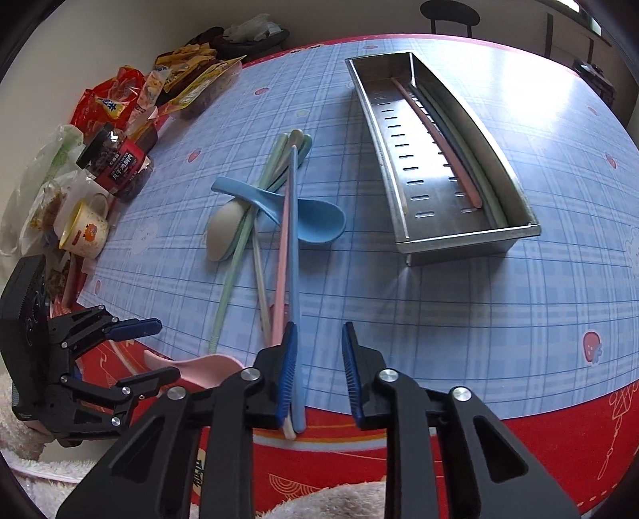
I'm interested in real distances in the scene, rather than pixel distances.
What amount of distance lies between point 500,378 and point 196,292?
0.257 m

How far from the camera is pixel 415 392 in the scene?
0.219 feet

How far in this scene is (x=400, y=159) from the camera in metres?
0.197

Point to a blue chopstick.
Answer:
(293, 255)

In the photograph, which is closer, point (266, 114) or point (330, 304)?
point (330, 304)

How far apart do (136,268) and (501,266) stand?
39.2cm

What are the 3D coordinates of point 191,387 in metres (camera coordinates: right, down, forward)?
(-0.109, 0.106, 0.174)

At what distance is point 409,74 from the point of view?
0.798 feet

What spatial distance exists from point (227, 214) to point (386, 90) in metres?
0.248

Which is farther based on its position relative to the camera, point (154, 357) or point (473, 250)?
point (154, 357)

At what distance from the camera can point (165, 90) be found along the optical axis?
22.67 inches

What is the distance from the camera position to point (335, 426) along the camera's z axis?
0.451 feet

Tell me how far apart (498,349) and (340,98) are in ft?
1.039

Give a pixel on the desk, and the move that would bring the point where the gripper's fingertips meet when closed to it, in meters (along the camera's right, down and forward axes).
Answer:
[459,311], offset (0.092, -0.006, 0.012)

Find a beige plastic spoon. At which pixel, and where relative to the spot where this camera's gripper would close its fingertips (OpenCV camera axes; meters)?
(223, 231), offset (-0.083, -0.066, 0.071)

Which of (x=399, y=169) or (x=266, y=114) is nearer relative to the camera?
(x=399, y=169)

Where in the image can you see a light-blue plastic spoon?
(311, 220)

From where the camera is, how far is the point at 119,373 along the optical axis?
0.693ft

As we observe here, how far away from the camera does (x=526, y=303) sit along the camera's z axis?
0.125 meters

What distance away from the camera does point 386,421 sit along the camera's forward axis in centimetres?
6.3

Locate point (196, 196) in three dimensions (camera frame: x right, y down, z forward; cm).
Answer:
(-14.9, -8.5, 26.8)

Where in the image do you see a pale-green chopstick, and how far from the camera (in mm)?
(236,264), 197 mm

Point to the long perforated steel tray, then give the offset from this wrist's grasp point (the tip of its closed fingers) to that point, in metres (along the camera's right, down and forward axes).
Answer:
[467, 244], offset (0.081, -0.048, -0.012)
